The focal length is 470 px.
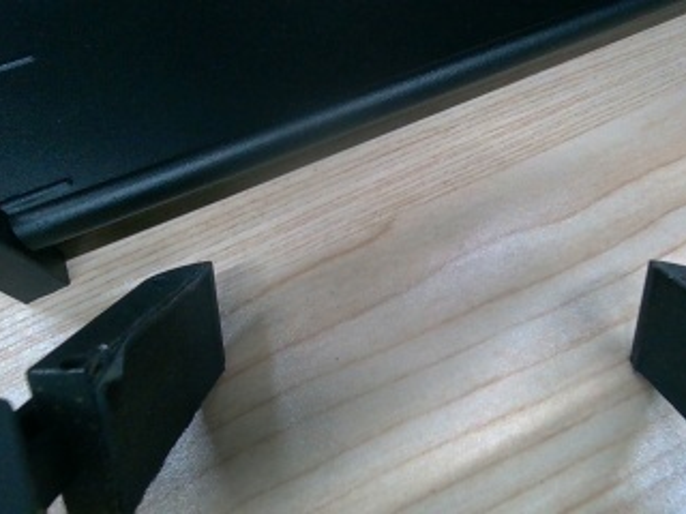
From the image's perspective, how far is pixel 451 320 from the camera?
0.097 meters

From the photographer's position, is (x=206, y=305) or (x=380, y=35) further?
(x=380, y=35)

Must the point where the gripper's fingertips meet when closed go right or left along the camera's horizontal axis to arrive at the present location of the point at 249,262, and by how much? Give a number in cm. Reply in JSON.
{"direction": "left", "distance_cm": 4.0}

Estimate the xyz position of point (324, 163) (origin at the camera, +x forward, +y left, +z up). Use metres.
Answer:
(0.118, 0.004, 0.023)

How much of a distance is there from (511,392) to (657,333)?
1.13 inches

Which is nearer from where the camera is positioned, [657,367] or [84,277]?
[657,367]

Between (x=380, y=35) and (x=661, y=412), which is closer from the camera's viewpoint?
(x=661, y=412)

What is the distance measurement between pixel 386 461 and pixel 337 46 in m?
0.097

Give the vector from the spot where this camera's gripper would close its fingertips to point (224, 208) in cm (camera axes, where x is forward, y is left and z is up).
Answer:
(0.1, 4.7, 1.9)

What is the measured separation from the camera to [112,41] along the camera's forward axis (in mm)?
123

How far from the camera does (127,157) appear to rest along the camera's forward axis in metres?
0.105

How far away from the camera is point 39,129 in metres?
0.111

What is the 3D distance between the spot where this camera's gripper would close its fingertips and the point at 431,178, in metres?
0.027

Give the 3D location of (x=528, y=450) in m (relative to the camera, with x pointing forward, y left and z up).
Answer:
(0.084, -0.035, -0.036)

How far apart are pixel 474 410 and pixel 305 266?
47 millimetres

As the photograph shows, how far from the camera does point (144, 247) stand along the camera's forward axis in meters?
0.108

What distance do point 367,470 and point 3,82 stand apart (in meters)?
0.123

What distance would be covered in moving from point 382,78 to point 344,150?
20mm

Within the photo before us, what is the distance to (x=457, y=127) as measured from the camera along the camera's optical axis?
0.120 meters

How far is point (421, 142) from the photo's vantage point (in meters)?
0.118

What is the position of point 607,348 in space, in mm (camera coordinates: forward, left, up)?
(92, -55, -19)

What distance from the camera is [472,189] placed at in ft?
0.366

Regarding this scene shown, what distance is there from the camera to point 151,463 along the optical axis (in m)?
0.068

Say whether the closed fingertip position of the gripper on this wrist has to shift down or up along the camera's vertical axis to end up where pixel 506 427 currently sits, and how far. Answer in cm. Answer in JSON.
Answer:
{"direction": "down", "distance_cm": 2.5}

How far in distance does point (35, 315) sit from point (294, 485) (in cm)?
6.4
